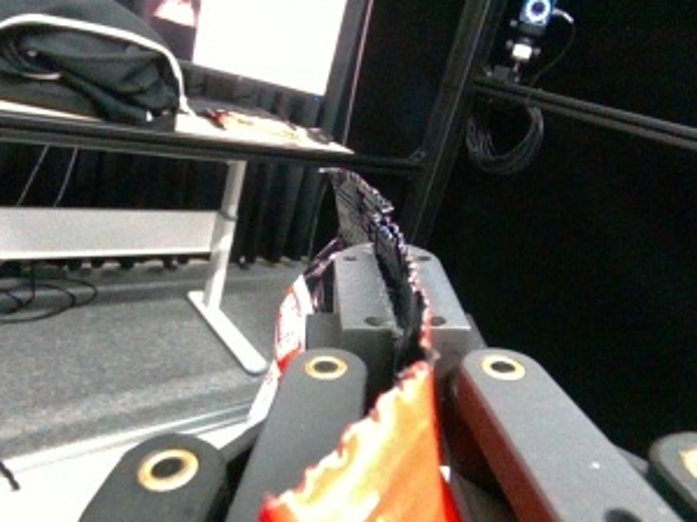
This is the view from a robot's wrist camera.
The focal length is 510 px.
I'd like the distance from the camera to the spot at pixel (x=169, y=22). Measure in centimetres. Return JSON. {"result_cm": 134.8}
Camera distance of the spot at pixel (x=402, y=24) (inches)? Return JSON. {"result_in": 49.8}
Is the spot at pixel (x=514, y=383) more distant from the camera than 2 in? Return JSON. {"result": true}
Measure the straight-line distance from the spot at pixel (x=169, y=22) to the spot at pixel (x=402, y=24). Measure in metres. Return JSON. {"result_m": 0.629}
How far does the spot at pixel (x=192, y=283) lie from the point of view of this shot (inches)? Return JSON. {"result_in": 79.1}
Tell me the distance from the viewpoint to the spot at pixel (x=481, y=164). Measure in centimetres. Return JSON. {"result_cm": 140.6}
